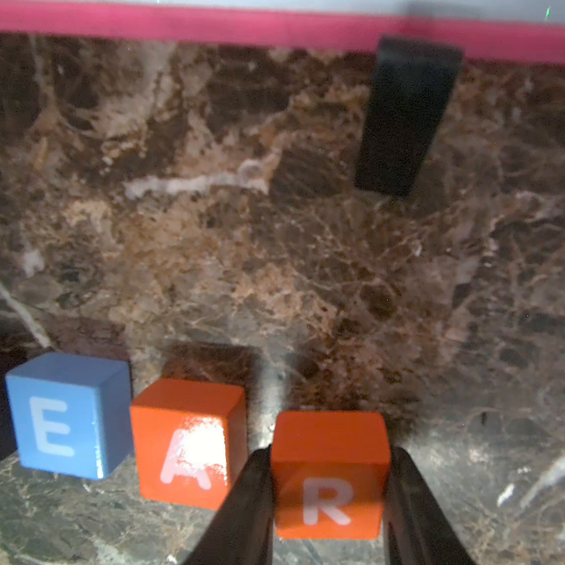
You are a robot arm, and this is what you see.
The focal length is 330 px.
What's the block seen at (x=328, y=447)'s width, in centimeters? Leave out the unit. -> 2.8
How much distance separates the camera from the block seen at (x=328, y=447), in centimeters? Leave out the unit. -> 8.4
